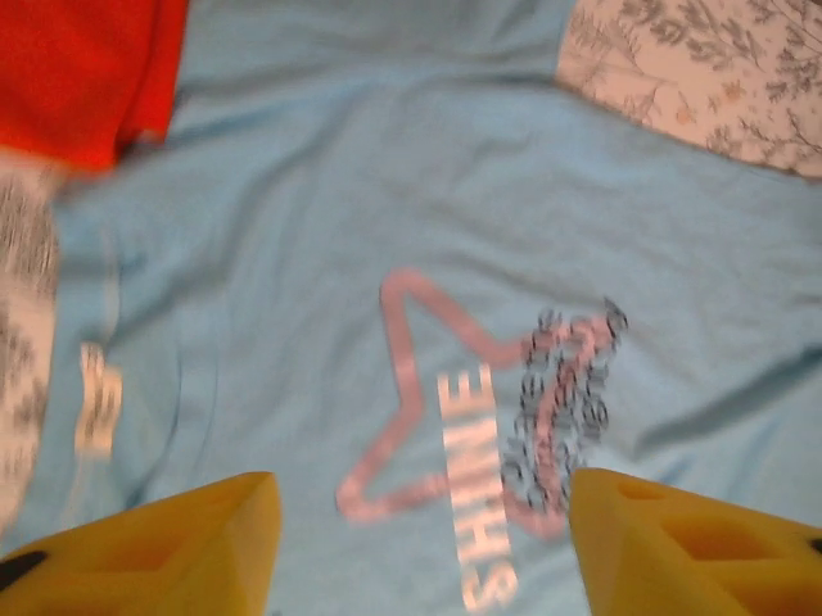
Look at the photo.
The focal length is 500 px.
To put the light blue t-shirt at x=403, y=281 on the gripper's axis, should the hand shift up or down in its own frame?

Down

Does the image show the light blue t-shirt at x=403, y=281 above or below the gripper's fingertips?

Above

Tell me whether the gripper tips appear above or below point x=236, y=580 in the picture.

Above

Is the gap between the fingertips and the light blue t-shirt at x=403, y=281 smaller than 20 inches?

Yes

